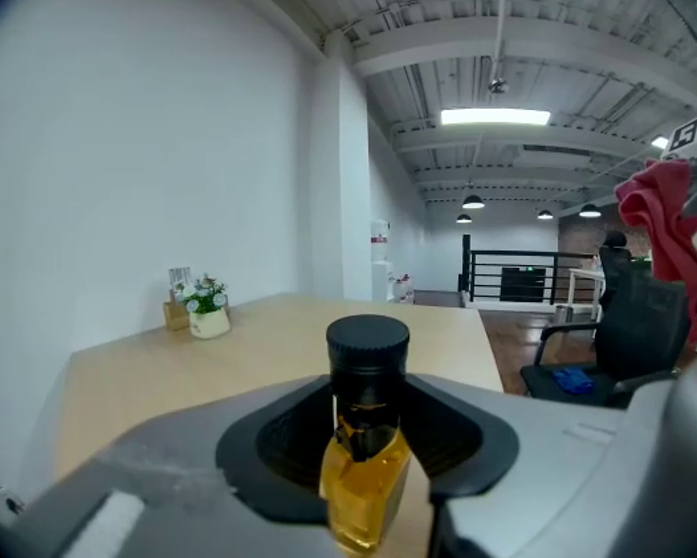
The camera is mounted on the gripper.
what is distance of the point at (484, 304) to the camera
Answer in feet. 8.9 ft
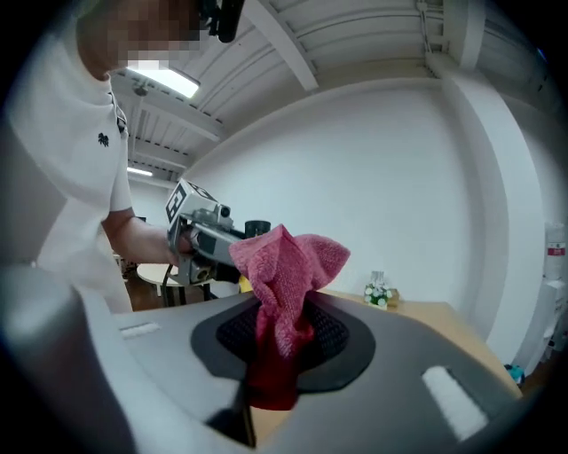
what is distance of the point at (186, 242) to the camera
Answer in feet. 0.5 ft
